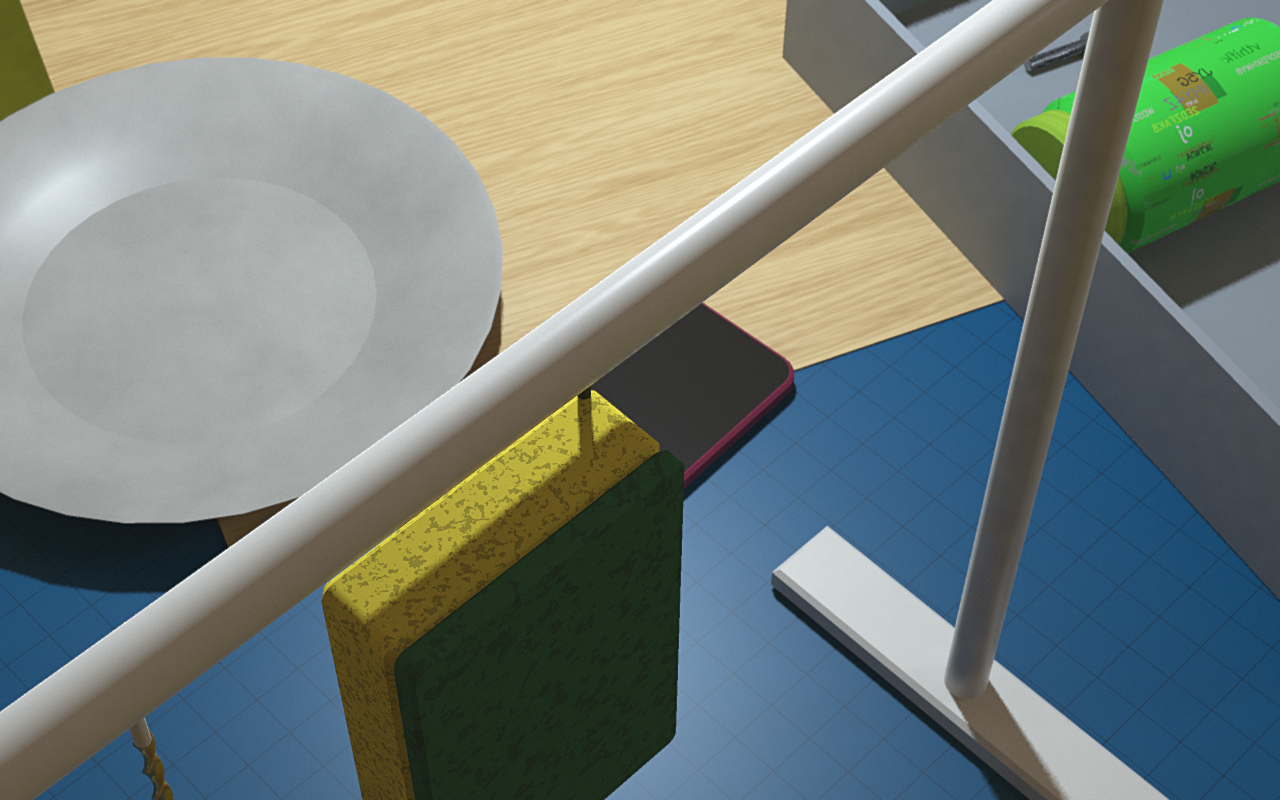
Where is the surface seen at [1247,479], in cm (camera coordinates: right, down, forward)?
(22.1, 2.9, 78.6)

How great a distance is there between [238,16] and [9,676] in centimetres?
35.4

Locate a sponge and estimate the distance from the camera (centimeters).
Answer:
[520,622], 41.4 centimeters

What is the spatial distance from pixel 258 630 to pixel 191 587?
15 millimetres

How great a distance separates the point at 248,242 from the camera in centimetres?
90.1

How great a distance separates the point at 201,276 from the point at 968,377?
0.316 m

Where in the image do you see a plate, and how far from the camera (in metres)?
(226, 285), 0.886 metres

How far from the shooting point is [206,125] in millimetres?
932

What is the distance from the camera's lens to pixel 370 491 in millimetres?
392

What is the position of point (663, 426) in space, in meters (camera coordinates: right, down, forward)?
(0.009, 0.010, 0.837)

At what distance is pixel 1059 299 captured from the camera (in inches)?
23.33

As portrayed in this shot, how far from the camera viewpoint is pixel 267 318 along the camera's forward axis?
0.875m

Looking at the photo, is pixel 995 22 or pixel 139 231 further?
pixel 139 231

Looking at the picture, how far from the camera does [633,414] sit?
2.757 feet

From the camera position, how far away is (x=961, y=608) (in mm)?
725

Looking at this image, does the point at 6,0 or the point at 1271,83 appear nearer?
the point at 1271,83

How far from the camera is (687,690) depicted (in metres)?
0.774

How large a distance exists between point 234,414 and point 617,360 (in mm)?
450
